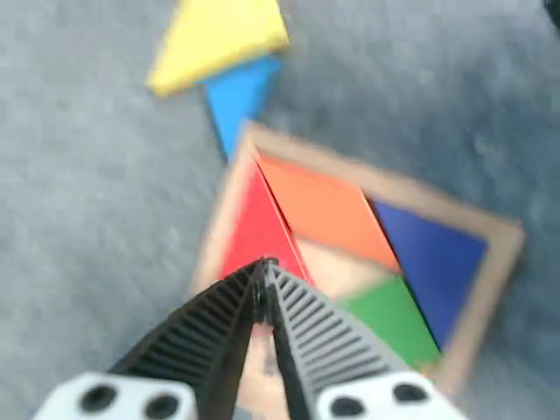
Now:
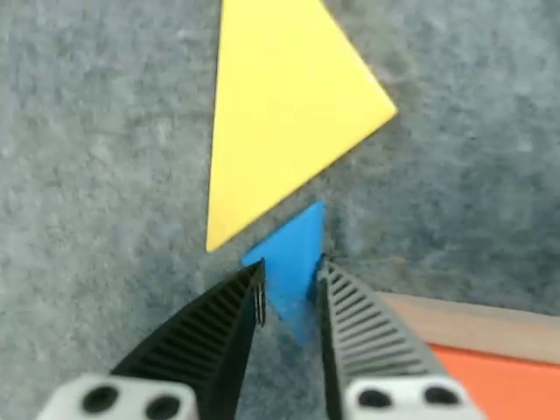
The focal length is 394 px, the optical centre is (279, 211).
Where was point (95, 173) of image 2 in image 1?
[111, 31]
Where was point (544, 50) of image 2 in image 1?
[374, 13]
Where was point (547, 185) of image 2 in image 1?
[362, 91]
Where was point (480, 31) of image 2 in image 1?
out of view
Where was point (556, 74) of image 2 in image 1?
[377, 28]
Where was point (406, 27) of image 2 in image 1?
out of view
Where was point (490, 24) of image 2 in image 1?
out of view
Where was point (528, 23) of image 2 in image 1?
out of view
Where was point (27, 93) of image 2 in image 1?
out of view
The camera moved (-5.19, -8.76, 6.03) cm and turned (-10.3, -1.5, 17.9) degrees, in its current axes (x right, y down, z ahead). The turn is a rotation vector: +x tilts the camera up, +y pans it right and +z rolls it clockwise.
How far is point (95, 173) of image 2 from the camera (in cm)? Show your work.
Same point in image 1: (111, 31)
Lens distortion: small
With the camera's turn undone = (111, 31) rotated by (10.3, 1.5, -17.9) degrees = (46, 8)
Parallax in y = 8 - 173 = -165 px
Pixels from centre = 8 - 211 = -203 px
Depth = (focal length * move down - pixels from centre * move ahead) / parallax = (394 * (-8.76) - (-203) * 6.03) / (-165) = (-3451.44 - (-1224.09)) / (-165) = -2227.35 / (-165) = 13.5 cm
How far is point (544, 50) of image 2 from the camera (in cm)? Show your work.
Same point in image 1: (374, 13)
Lens distortion: small
With the camera's turn undone = (374, 13) rotated by (10.3, 1.5, -17.9) degrees = (311, -111)
Parallax in x = 311 - 544 = -233 px
Pixels from centre = 311 - 279 = 32 px
Depth = (focal length * move right - pixels from centre * move ahead) / parallax = (394 * (-5.19) - 32 * 6.03) / (-233) = (-2044.86 - 192.96) / (-233) = -2237.82 / (-233) = 9.6 cm
